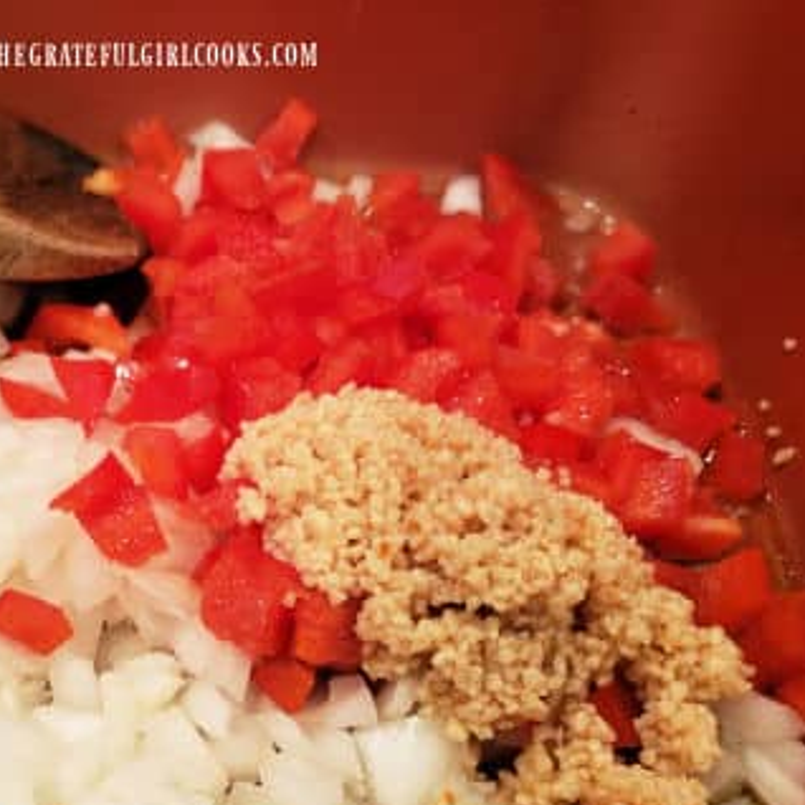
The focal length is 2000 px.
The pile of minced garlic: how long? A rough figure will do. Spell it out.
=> Seven centimetres
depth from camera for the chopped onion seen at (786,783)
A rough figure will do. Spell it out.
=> Twenty-seven centimetres
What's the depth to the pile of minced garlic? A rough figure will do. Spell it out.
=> Twenty-five centimetres
